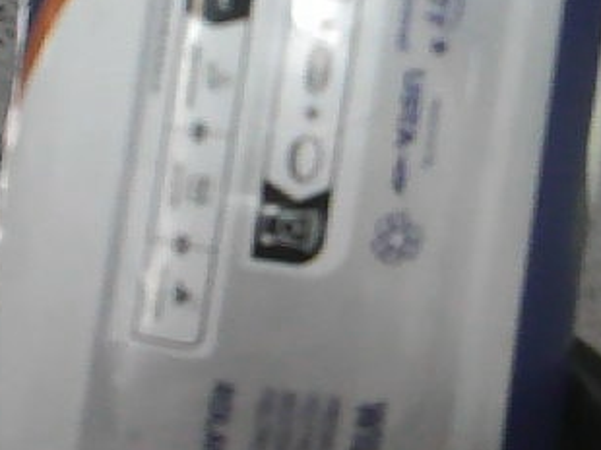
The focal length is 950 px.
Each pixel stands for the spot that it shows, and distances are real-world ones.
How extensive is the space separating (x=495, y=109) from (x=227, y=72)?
2.4cm

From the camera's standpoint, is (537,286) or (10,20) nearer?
(537,286)

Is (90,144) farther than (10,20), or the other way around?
(10,20)

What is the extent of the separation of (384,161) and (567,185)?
0.020 metres

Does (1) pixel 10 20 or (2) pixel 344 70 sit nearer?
(2) pixel 344 70

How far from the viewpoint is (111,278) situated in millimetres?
82

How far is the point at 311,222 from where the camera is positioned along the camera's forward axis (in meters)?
0.080

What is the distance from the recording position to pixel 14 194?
3.46 inches

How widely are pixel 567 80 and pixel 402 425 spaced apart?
3.5cm

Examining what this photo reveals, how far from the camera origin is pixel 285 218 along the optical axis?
80mm

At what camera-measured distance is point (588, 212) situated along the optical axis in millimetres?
96

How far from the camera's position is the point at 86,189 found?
3.23 inches

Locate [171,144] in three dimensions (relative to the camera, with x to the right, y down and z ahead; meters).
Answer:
(-0.011, -0.007, 0.080)

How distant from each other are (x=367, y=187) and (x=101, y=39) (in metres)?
0.026

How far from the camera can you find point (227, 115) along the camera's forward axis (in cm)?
7.9

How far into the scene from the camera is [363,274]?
82mm

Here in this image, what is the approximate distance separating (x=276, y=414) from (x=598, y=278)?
0.182 metres

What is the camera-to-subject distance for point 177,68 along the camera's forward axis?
79 mm

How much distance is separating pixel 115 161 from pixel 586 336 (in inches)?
7.44

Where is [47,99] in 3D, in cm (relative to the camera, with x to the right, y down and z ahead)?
(-2.3, -1.1, 8.3)

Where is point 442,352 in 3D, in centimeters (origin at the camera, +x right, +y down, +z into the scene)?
(1.2, 1.1, 8.5)
